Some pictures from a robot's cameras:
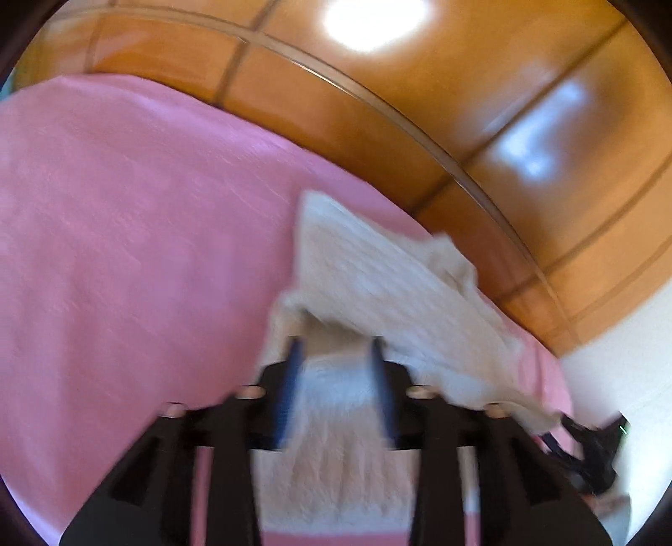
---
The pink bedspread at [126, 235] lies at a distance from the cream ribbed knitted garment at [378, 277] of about 0.23 m.
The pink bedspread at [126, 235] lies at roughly 0.15 m from the camera.
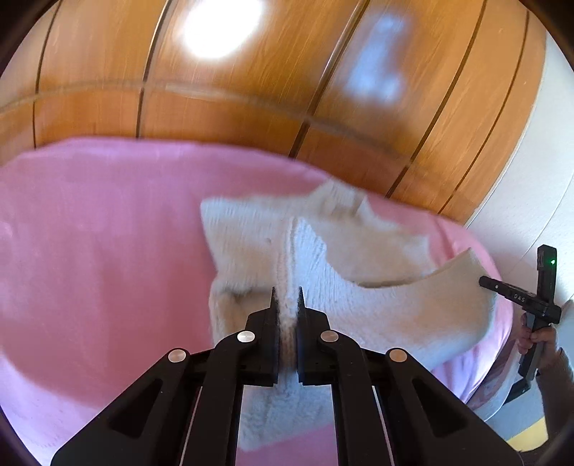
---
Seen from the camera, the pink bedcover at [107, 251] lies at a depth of 0.19 m.
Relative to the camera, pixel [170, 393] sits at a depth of 0.05 m.
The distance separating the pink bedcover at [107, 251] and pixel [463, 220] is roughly 1.39 m.
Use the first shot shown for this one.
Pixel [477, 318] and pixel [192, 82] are 0.59 m apart.
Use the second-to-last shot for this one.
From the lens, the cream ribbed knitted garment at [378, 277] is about 0.25 m away.
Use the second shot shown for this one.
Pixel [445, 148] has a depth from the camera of 0.59 m.
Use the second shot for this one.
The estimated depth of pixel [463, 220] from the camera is 0.93 m.
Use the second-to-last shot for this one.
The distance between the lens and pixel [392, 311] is 0.24 m.
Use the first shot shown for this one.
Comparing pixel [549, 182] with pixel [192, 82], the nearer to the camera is pixel [192, 82].
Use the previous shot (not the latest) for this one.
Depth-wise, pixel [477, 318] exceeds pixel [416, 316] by 0.07 m.
